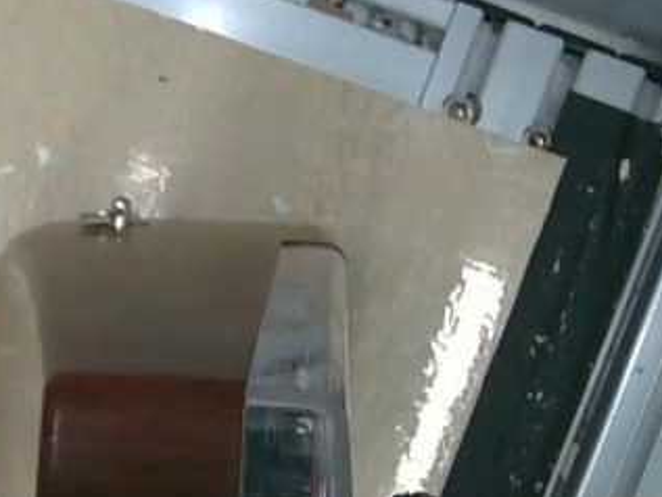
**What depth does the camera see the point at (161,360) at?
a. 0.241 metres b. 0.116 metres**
b

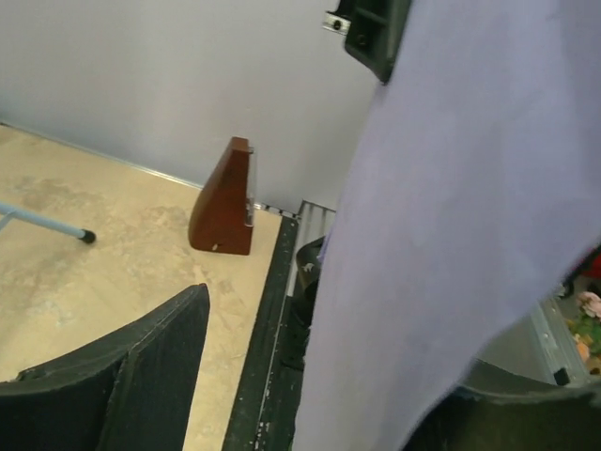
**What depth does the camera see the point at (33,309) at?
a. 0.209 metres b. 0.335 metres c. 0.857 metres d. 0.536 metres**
d

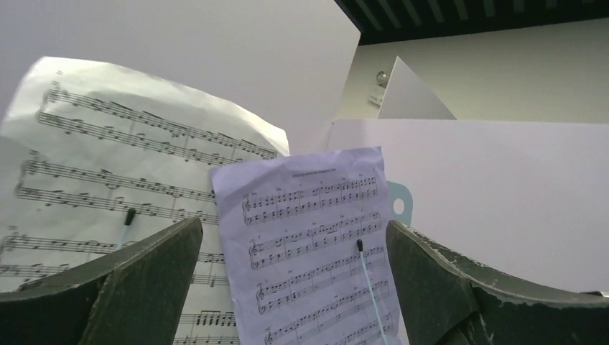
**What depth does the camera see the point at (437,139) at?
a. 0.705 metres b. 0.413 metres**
a

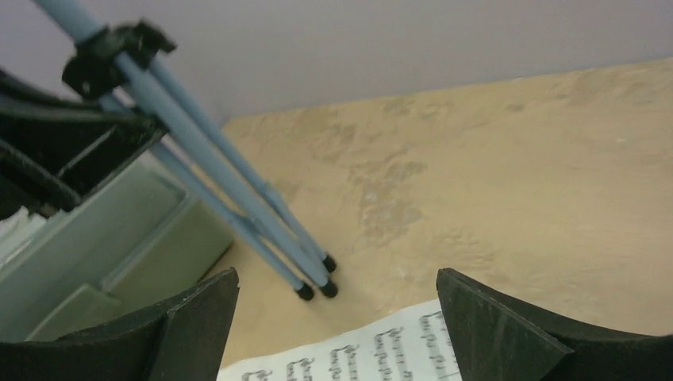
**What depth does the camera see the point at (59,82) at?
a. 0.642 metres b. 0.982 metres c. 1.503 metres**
a

